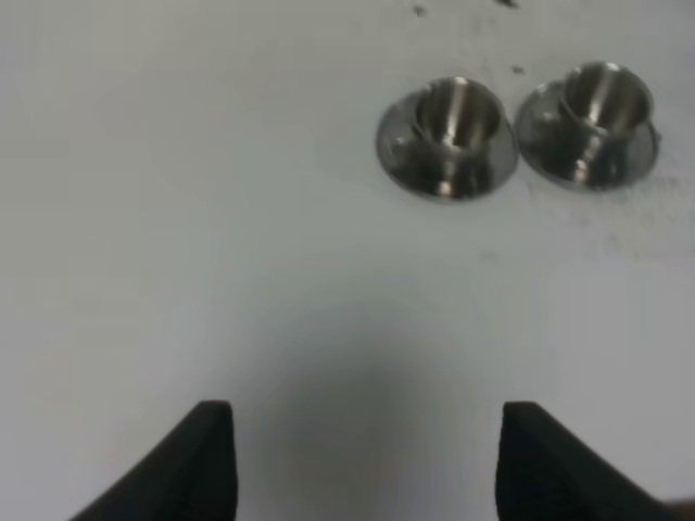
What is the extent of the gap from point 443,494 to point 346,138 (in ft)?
0.782

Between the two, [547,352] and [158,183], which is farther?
[158,183]

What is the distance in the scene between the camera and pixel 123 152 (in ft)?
1.436

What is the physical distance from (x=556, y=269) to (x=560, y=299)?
0.020 meters

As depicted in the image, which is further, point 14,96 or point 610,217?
point 14,96

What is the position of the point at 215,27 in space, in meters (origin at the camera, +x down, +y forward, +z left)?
(-0.178, 0.497, 0.103)

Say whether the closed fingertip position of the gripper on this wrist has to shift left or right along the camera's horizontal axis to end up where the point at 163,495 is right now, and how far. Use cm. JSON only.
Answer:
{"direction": "left", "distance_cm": 2.8}

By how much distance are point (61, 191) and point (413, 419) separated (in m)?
0.261

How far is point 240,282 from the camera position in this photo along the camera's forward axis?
0.393 metres

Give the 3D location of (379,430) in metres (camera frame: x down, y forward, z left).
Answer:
(0.088, 0.352, -0.014)

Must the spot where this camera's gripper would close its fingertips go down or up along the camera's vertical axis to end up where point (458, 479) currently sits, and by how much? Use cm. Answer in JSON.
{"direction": "down", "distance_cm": 8.0}

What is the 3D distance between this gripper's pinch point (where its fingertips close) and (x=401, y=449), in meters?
0.234

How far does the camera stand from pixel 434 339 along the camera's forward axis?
37.9cm

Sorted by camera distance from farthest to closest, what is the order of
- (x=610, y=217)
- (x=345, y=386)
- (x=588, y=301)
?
(x=610, y=217) > (x=588, y=301) > (x=345, y=386)

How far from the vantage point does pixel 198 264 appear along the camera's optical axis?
398 mm

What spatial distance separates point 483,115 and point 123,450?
29.1 centimetres

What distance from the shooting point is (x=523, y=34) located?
50.6 centimetres

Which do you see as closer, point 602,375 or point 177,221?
point 602,375

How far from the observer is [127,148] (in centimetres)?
43.9

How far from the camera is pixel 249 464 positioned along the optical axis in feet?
1.118

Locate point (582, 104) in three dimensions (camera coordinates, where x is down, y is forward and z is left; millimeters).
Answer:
(-106, 440, -152)

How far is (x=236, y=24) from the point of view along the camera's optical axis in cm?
50.0

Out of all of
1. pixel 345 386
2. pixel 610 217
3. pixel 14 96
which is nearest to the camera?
pixel 345 386

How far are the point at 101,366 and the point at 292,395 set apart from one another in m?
0.107

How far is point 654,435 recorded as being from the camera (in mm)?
354

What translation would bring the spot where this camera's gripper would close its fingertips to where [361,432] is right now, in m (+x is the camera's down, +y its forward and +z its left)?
(0.059, 0.227, -0.001)

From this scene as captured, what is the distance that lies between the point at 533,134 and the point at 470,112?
0.164 feet
